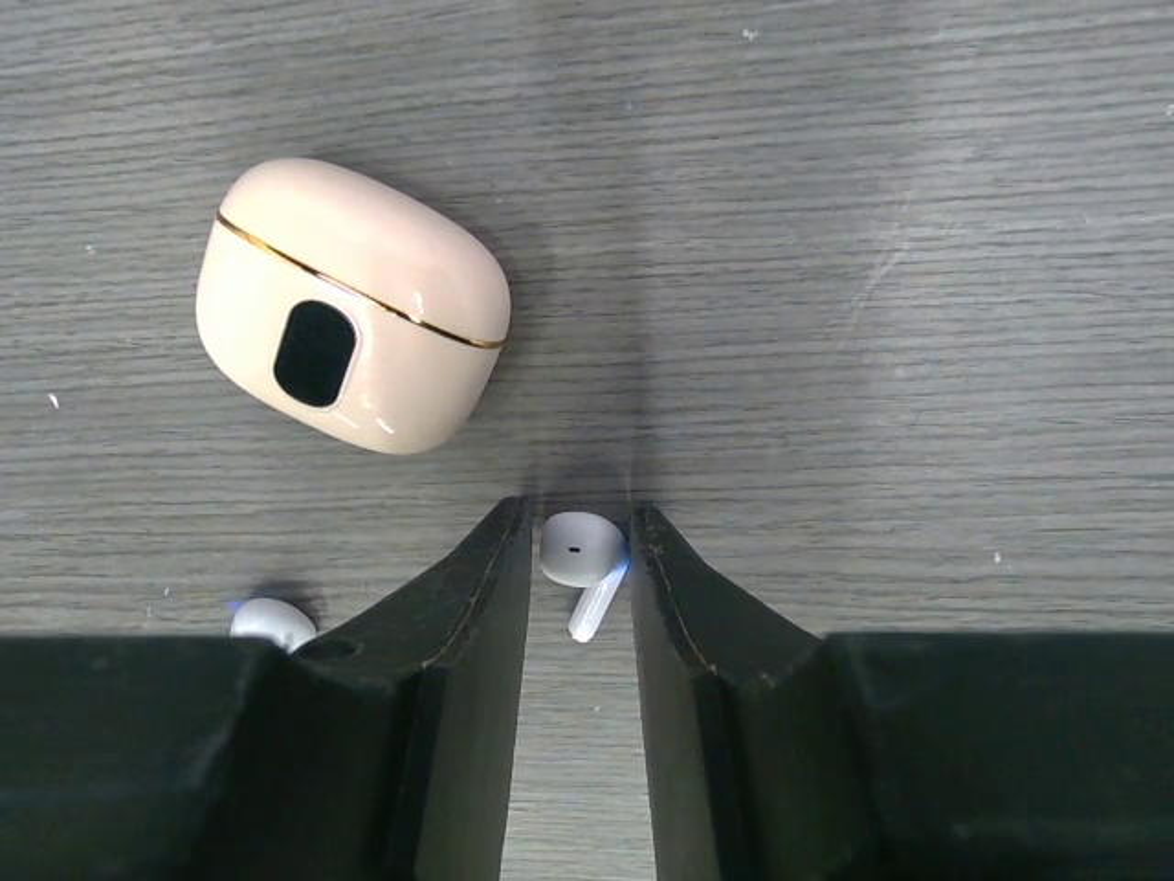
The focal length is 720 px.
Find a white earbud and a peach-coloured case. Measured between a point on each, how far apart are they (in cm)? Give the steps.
White earbud: at (584, 549), depth ≈ 14.6 cm
Peach-coloured case: at (353, 307), depth ≈ 11.6 cm
Gap across the image ≈ 5.7 cm
Depth gap = 14.6 - 11.6 = 3.0 cm
Straight-line distance = sqrt(gap across the image^2 + depth gap^2) = sqrt(5.7^2 + 3.0^2) = 6.4 cm
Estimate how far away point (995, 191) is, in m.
0.12
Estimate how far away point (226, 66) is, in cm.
12.9
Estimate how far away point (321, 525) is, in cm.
15.9
